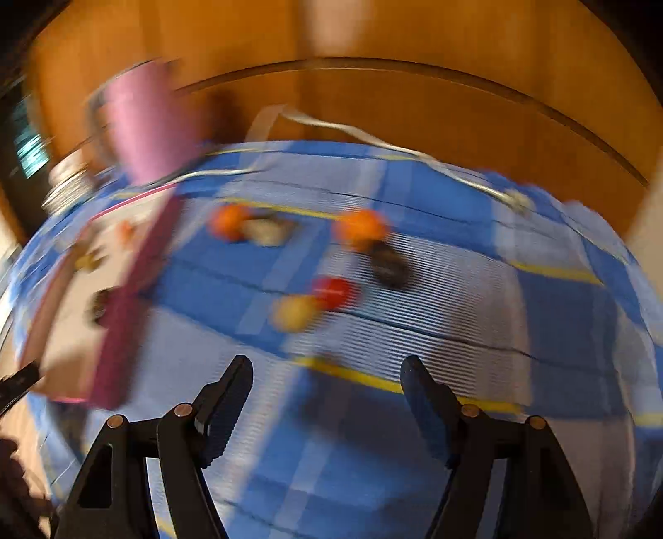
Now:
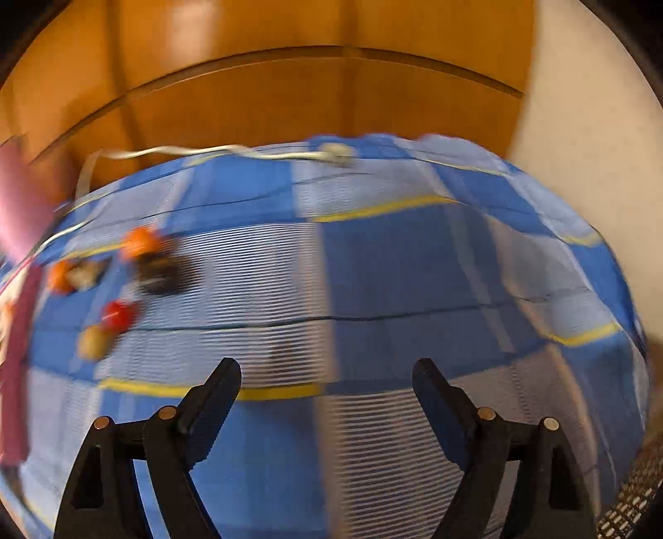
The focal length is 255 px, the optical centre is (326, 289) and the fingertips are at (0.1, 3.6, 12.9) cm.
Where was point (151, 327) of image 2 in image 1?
[371, 316]
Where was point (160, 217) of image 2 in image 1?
[361, 201]
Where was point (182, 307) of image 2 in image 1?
[404, 306]
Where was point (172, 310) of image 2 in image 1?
[393, 306]
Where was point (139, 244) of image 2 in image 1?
[367, 227]
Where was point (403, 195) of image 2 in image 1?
[571, 265]
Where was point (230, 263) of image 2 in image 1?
[447, 279]
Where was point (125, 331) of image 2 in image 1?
[335, 311]
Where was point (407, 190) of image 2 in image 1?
[572, 260]
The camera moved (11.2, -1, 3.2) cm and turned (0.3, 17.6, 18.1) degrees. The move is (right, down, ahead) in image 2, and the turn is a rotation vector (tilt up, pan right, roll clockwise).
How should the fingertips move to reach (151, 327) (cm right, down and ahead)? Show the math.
Same point in image 1: (371, 316)
Lens distortion: too large to triangulate
Depth ≈ 15.8 cm
Right of the camera ≈ -13.1 cm
Down from the camera ≈ 2.9 cm
From the fingertips = (right, down, depth) − fingertips = (-13.1, 2.9, 15.8) − (0.1, 3.6, 12.9) = (-13.2, -0.7, 2.9) cm
Between the fingers? no
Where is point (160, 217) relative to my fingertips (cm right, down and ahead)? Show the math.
Same point in image 1: (361, 201)
Lens distortion: too large to triangulate
Depth ≈ 24.2 cm
Right of the camera ≈ -19.1 cm
Down from the camera ≈ -8.3 cm
From the fingertips = (right, down, depth) − fingertips = (-19.1, -8.3, 24.2) − (0.1, 3.6, 12.9) = (-19.2, -11.9, 11.3) cm
Between the fingers? no
